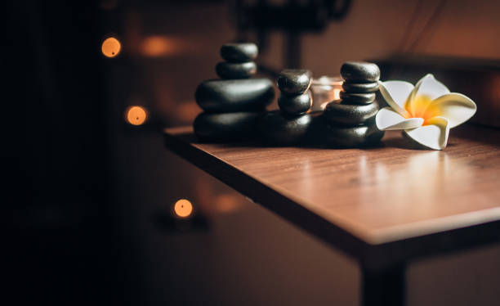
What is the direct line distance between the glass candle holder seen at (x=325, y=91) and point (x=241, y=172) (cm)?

14.0 centimeters

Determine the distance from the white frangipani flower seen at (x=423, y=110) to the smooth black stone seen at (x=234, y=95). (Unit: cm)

14.8 centimeters

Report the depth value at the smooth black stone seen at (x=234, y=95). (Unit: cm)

58.6 centimeters

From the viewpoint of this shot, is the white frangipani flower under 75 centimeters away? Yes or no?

yes

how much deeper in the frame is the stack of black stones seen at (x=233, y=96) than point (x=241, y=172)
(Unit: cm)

8.2 centimeters

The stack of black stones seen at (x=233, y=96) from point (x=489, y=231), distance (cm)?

23.9 centimeters

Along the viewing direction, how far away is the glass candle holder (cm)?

60.7 centimeters

